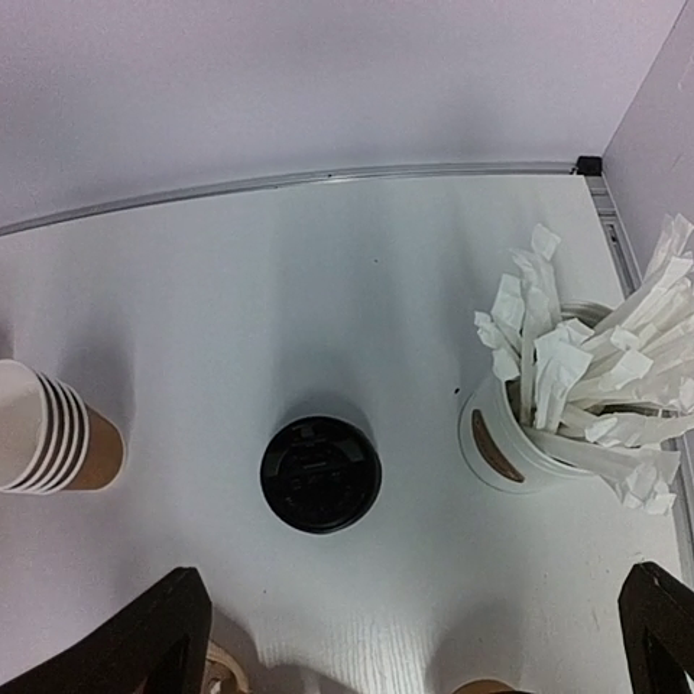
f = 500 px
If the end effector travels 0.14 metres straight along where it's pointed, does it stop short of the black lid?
Yes.
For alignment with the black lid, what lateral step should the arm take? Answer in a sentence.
Laterally, the black lid lies away from the gripper tips by 0.069 metres to the left.
